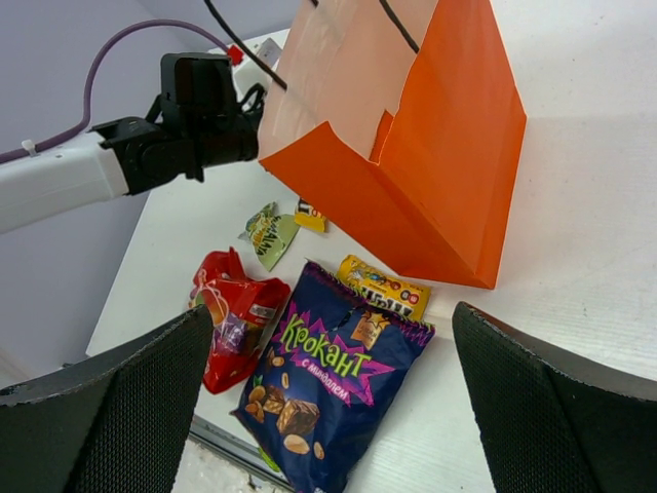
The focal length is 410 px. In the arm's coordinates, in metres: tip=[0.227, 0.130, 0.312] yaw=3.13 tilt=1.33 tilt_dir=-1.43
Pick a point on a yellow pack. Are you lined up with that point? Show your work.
Yellow pack: at (386, 292)
Going straight down, the gripper lands at: (500, 379)
Offset right in the image ≈ -0.104 m
Offset up in the image ≈ 0.099 m
Image right, in the arm's axes = (cos(yaw), sin(yaw)) = (cos(3.13), sin(3.13)) = (-1.000, 0.012)
Image up, in the arm's axes = (-sin(yaw), cos(yaw)) = (-0.012, -1.000)
Move = offset right * image right + offset up * image up = -0.104 * (-1.000, 0.012) + 0.099 * (-0.012, -1.000) = (0.103, -0.100) m
New position = tip + move = (0.227, 0.130) + (0.103, -0.100) = (0.330, 0.030) m
Distance to move = sqrt(0.103^2 + (-0.100)^2) = 0.144 m
Lined up (within 0.02 m)? 0.144 >= 0.02, so no
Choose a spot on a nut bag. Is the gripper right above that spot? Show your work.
Nut bag: at (339, 356)
Going straight down, the gripper lands at: (500, 379)
Offset right in the image ≈ -0.147 m
Offset up in the image ≈ 0.026 m
Image right, in the arm's axes = (cos(yaw), sin(yaw)) = (cos(3.13), sin(3.13)) = (-1.000, 0.012)
Image up, in the arm's axes = (-sin(yaw), cos(yaw)) = (-0.012, -1.000)
Move = offset right * image right + offset up * image up = -0.147 * (-1.000, 0.012) + 0.026 * (-0.012, -1.000) = (0.147, -0.028) m
New position = tip + move = (0.227, 0.130) + (0.147, -0.028) = (0.374, 0.102) m
Distance to move = sqrt(0.147^2 + (-0.028)^2) = 0.150 m
Lined up (within 0.02 m)? 0.150 >= 0.02, so no
